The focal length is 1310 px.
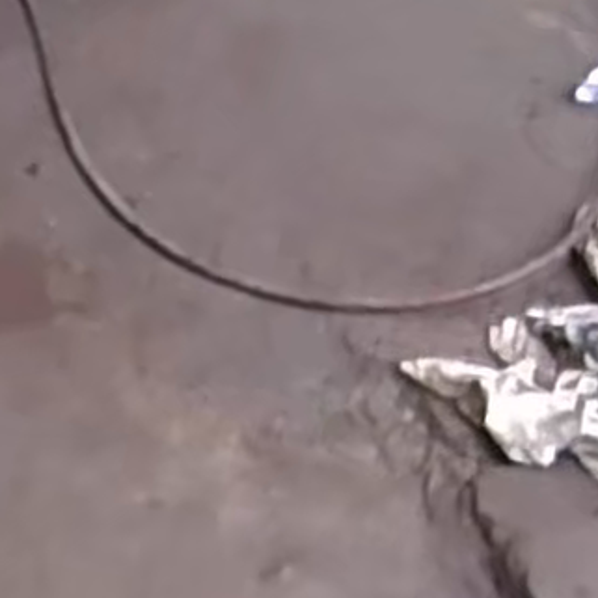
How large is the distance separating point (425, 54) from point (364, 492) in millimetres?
680

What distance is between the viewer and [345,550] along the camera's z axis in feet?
3.664

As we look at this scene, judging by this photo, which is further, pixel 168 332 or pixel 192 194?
pixel 192 194

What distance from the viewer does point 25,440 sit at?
3.918ft

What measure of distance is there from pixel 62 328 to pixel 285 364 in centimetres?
22.6

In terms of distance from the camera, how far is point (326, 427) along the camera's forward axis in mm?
1220

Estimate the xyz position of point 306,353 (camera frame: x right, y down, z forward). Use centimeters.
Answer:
(0.8, 5.3, 128.0)

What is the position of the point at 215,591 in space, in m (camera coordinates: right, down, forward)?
(-0.069, 0.240, 1.081)

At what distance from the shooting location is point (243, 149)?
4.931 ft

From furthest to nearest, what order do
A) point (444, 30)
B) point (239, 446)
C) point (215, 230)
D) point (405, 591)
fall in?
point (444, 30), point (215, 230), point (239, 446), point (405, 591)

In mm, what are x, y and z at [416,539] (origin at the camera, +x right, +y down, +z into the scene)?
(101, 206, 1120)

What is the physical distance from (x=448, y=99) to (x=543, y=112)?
11.5 centimetres

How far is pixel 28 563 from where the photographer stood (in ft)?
3.551

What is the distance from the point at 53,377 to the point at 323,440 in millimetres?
268

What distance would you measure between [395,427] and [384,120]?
1.561 feet

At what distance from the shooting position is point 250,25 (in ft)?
5.449

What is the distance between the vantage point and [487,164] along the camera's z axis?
1.486 metres

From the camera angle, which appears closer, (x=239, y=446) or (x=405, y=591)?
(x=405, y=591)

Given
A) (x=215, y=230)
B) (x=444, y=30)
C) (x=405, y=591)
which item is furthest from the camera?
(x=444, y=30)

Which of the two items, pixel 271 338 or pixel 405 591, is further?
pixel 271 338

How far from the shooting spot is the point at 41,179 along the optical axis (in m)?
1.447

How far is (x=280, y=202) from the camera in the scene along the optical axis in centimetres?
144.7

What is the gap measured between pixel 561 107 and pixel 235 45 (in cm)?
40.9
